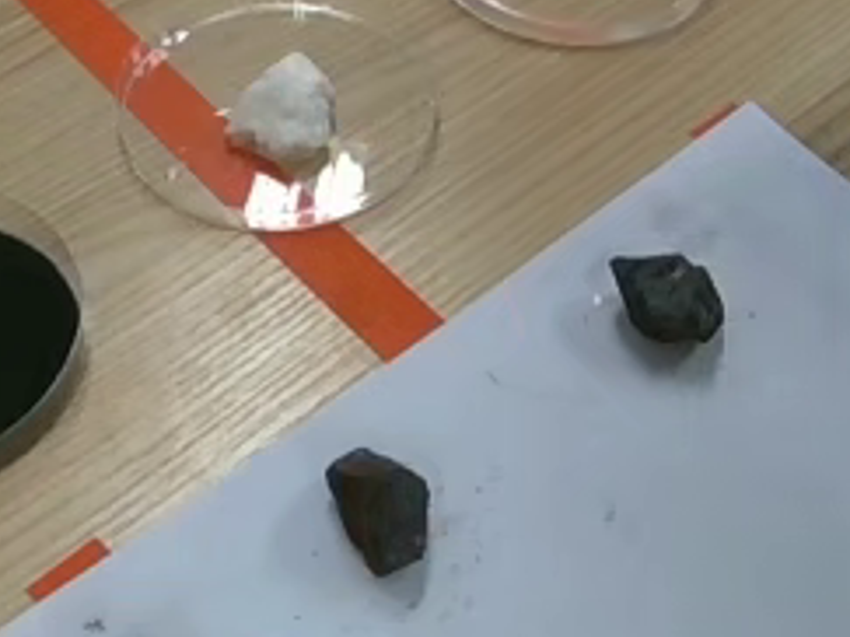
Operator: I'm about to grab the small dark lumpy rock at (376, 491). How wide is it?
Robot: 2.0 cm
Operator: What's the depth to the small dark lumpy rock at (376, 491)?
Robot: 29.5 cm
